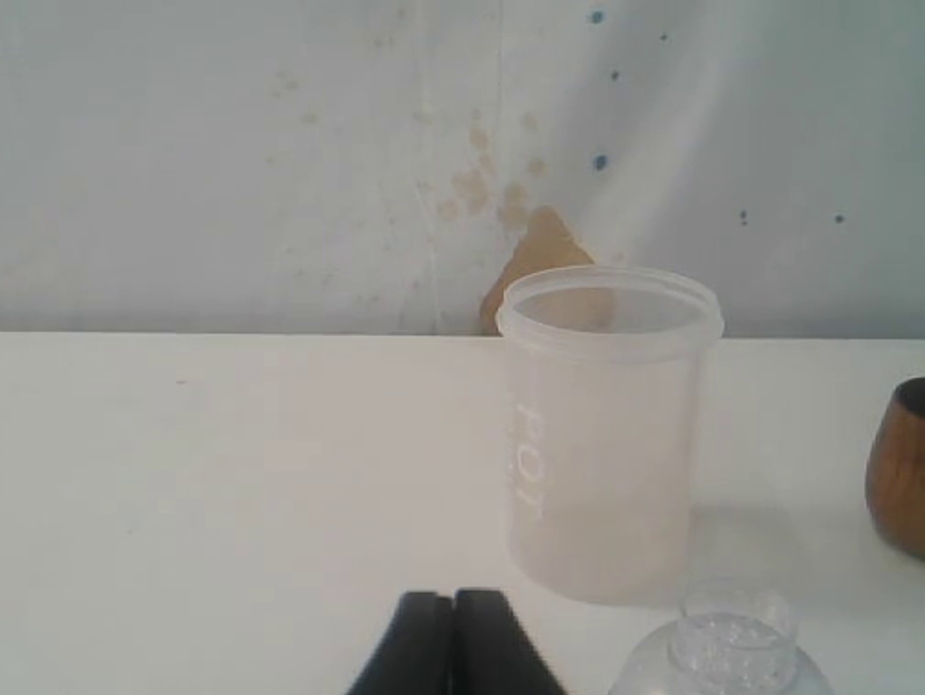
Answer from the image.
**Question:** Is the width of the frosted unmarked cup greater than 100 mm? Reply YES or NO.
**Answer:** NO

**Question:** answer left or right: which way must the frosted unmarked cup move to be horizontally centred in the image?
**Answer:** Left

